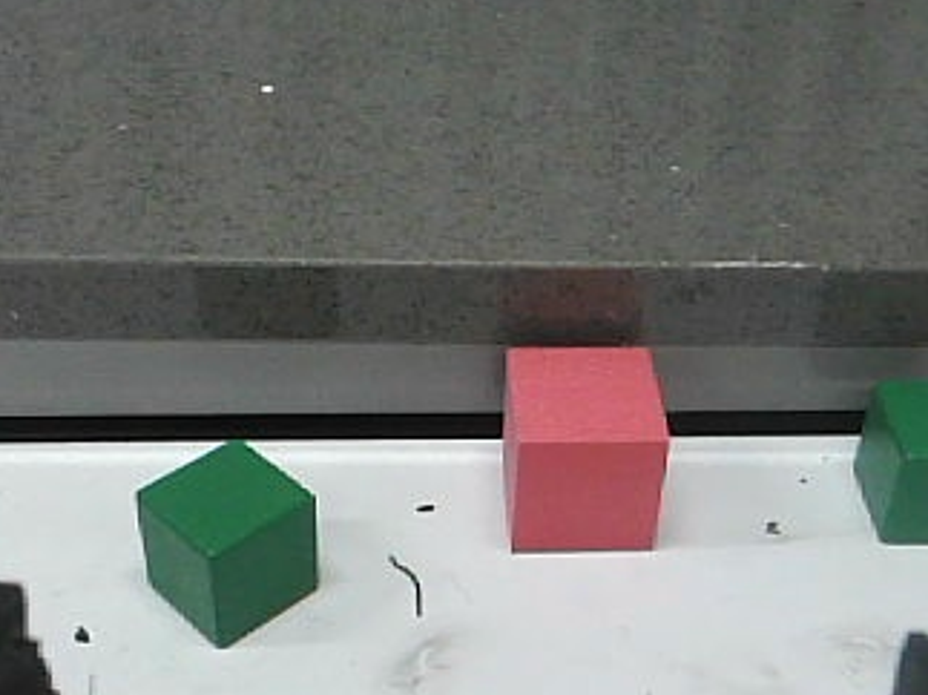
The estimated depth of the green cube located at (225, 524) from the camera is 20.2 in.
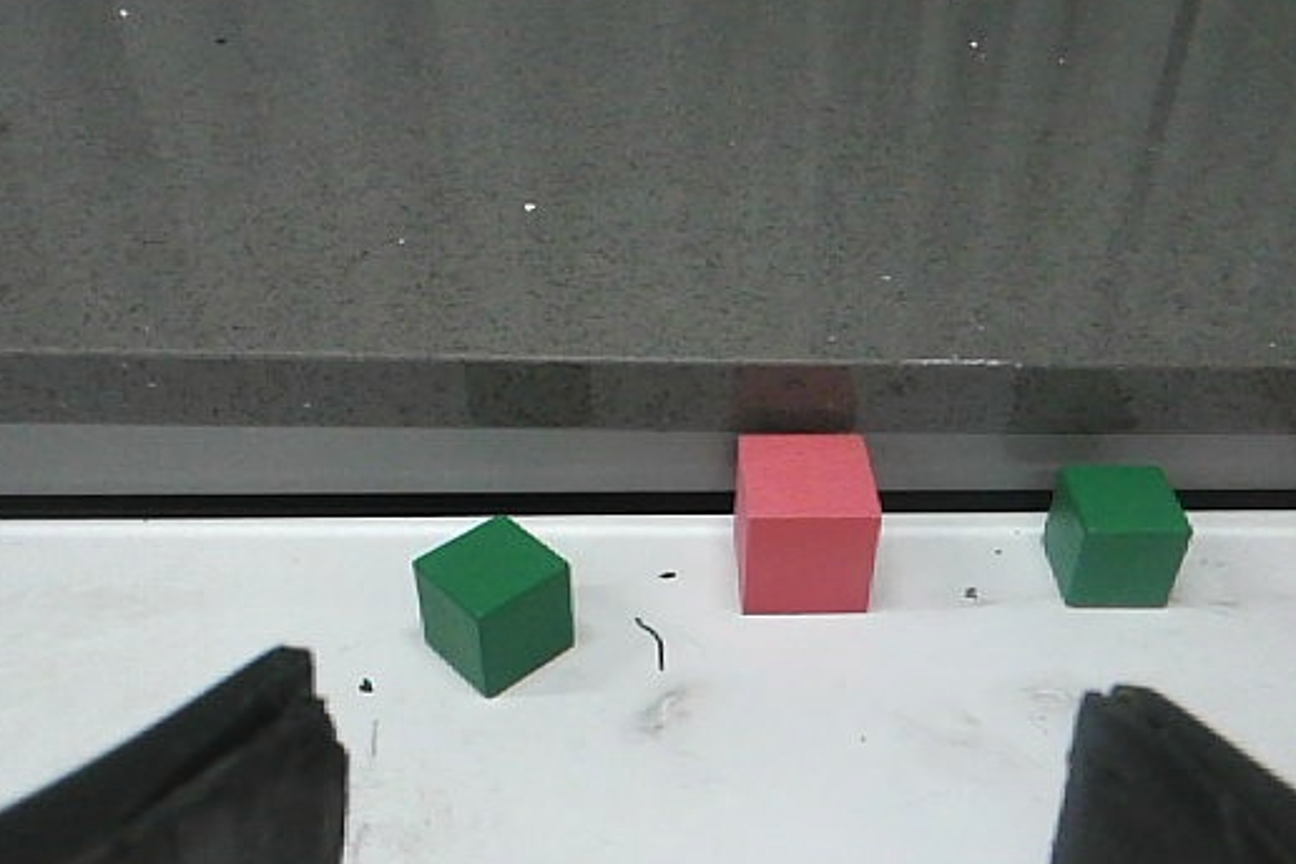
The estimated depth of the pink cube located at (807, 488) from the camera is 21.7 in.
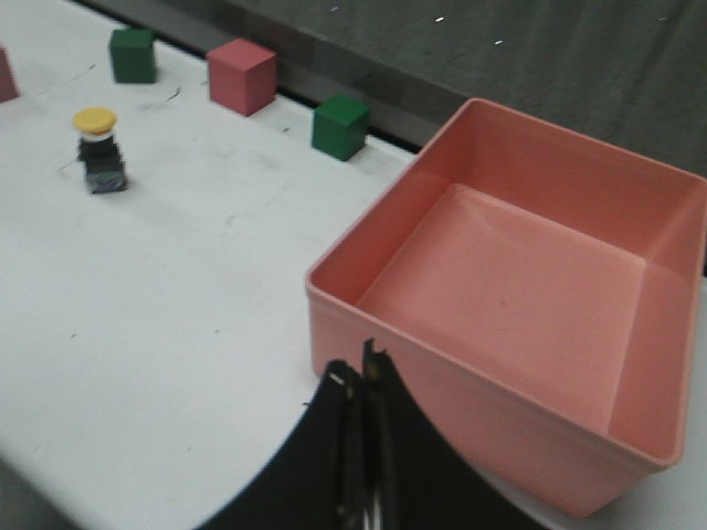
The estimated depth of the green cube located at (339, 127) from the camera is 23.7 in.
